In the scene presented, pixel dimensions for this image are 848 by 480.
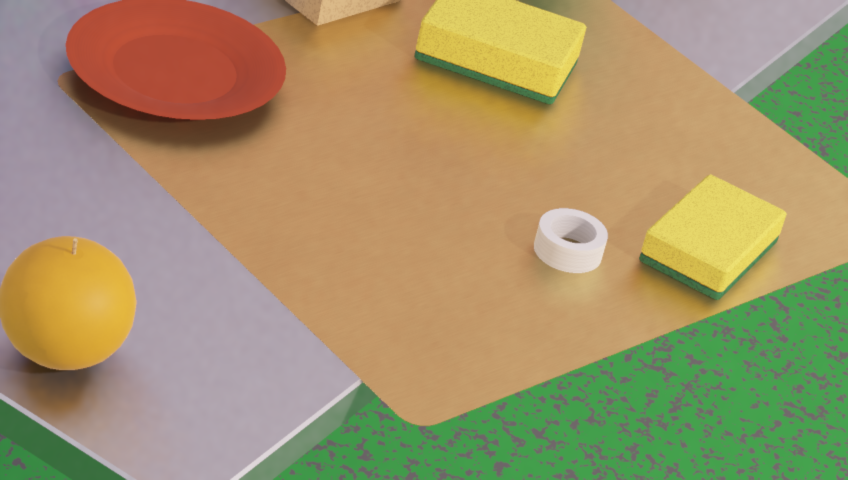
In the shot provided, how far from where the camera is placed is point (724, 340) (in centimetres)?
321.1

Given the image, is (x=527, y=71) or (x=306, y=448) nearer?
(x=306, y=448)

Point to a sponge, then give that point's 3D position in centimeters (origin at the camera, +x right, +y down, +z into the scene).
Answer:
[502,44], at (5.8, -14.4, 179.2)

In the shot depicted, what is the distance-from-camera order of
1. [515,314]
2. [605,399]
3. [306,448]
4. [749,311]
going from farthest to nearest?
[749,311] → [605,399] → [515,314] → [306,448]

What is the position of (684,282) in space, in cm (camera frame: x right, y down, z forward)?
(17.7, 2.9, 165.0)

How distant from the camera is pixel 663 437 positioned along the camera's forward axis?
9.926ft

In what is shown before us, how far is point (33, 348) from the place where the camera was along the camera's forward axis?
4.685ft

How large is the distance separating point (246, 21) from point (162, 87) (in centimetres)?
10.4

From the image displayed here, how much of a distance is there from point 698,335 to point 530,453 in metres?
0.37

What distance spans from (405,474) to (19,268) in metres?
1.49

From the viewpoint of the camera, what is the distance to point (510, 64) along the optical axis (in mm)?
1795

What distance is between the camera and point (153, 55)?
5.744 feet

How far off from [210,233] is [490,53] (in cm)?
30.4

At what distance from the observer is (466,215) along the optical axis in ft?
5.48

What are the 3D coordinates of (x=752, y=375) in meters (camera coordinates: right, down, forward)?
(0.427, 0.176, 3.161)

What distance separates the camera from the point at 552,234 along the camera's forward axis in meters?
1.64

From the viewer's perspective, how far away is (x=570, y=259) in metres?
1.63

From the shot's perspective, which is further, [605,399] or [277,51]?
[605,399]
